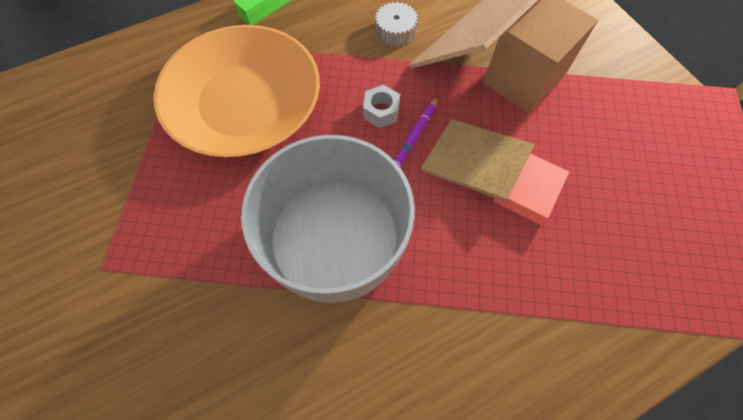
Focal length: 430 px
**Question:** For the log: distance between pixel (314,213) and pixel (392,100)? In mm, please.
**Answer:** 130 mm

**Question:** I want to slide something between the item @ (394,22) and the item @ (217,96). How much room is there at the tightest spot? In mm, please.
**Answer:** 77 mm

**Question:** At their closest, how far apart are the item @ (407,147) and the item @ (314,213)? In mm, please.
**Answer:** 15 mm

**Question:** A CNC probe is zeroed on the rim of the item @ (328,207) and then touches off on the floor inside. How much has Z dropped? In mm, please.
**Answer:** 60 mm

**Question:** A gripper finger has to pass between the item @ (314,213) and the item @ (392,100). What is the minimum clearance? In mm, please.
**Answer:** 59 mm

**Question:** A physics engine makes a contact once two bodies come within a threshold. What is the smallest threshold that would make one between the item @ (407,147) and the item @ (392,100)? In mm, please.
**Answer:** 18 mm

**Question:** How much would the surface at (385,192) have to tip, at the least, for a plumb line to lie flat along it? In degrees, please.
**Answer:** 9 deg

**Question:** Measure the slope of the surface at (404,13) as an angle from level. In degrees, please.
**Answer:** 1 deg

